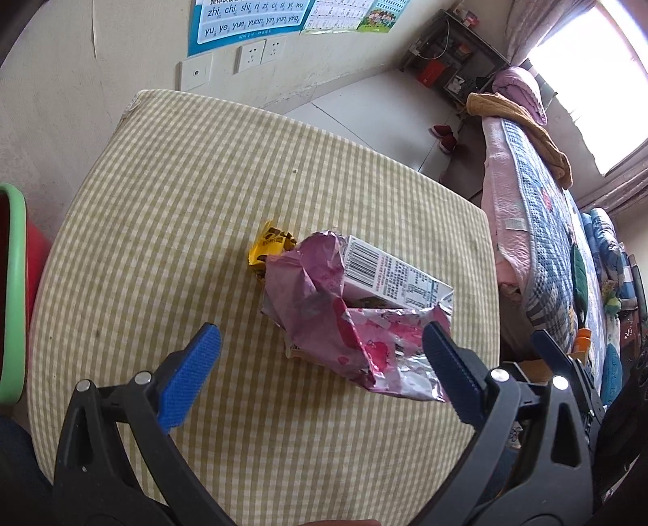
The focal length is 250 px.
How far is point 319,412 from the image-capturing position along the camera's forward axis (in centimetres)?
17.2

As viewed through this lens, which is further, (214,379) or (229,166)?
(229,166)

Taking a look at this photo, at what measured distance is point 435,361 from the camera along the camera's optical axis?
0.303 ft

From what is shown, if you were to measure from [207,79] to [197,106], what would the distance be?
1.131ft

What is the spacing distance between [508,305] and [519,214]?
196mm

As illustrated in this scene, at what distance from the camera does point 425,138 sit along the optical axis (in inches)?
49.67

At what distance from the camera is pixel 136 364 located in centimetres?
13.4

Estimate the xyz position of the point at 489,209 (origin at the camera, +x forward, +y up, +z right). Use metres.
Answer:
(0.502, 0.108, 0.406)

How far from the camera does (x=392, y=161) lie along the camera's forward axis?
1.010 feet

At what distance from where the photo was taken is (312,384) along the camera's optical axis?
0.179 metres

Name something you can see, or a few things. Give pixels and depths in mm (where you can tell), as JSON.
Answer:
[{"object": "bed", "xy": [539, 227]}, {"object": "white carton", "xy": [389, 275], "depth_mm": 177}, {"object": "checked table", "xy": [170, 194], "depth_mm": 189}, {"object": "small yellow wrapper", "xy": [269, 247], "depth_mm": 172}, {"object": "bin", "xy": [12, 291]}, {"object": "crumpled pink wrapper", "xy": [344, 324], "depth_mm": 129}]

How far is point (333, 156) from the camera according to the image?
0.898 ft

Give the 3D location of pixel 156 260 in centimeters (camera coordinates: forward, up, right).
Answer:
(16.7, -0.5, -13.3)

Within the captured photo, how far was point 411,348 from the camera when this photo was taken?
0.517 feet

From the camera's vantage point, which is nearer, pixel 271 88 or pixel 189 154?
pixel 189 154

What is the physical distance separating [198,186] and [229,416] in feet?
0.643

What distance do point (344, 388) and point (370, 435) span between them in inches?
2.21

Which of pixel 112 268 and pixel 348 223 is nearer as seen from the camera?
pixel 112 268
